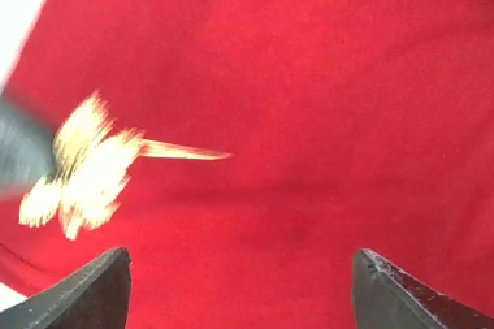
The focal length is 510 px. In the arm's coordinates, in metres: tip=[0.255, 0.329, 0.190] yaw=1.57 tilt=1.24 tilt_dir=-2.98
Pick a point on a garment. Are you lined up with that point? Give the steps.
Garment: pixel (417, 64)
Going straight down, the gripper lands at: (369, 313)
Offset right in the image ≈ 0.045 m
Offset up in the image ≈ 0.149 m
Image right, in the arm's axes = (cos(yaw), sin(yaw)) = (cos(1.57), sin(1.57)) = (0.001, 1.000)
Image up, in the arm's axes = (-sin(yaw), cos(yaw)) = (-1.000, 0.001)
Move = offset right × image right + offset up × image up = 0.045 × (0.001, 1.000) + 0.149 × (-1.000, 0.001) = (-0.149, 0.045) m
Goal = tip + move = (0.255, 0.329) + (-0.149, 0.045) = (0.106, 0.374) m
Length of the move = √((-0.149)² + 0.045²) = 0.156 m
Lined up (within 0.02 m)? 0.156 ≥ 0.02, so no
